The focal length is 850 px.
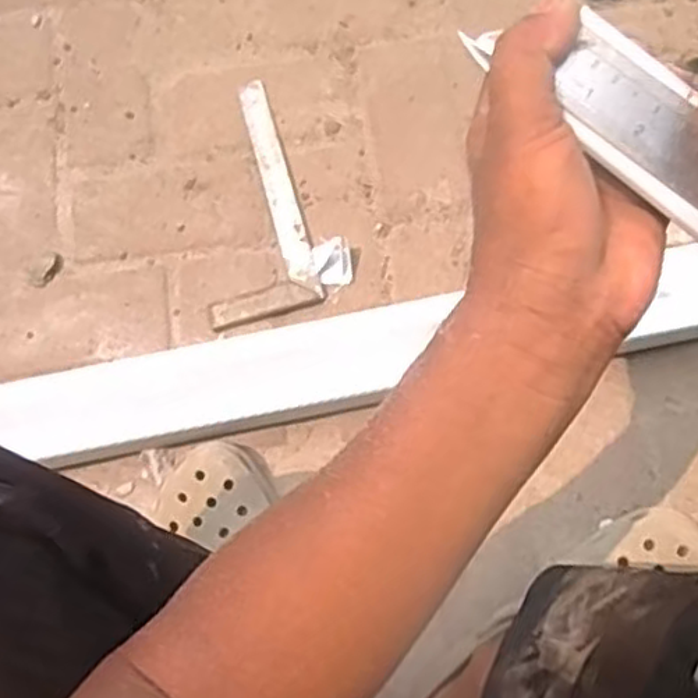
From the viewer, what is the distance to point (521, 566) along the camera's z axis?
75.3cm

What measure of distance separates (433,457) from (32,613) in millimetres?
183

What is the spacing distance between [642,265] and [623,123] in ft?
0.188

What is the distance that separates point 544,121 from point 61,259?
63.5 cm

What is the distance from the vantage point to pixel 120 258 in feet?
2.774

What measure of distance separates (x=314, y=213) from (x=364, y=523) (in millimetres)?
550

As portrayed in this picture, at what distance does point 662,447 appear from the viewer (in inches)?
30.99

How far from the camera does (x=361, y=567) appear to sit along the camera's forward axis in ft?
1.130

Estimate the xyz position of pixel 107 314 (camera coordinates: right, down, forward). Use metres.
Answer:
(-0.238, -0.035, 0.833)

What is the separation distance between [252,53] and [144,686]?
72.4cm

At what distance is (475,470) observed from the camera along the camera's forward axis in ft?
1.124

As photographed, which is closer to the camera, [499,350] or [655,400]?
[499,350]

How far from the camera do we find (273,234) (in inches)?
33.39

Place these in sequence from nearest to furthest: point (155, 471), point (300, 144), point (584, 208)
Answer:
point (584, 208)
point (155, 471)
point (300, 144)

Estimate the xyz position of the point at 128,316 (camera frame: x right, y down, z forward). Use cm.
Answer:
(-21.7, -3.2, 83.1)

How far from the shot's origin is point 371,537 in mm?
343

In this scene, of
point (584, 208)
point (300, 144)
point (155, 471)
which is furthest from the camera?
point (300, 144)

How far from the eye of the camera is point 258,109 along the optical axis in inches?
34.90

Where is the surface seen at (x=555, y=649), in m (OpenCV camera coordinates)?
(0.141, 0.206, 0.599)

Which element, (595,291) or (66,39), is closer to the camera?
(595,291)

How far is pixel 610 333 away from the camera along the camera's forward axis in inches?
13.25

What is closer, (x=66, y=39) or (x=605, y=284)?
(x=605, y=284)

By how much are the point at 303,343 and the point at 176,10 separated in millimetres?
425
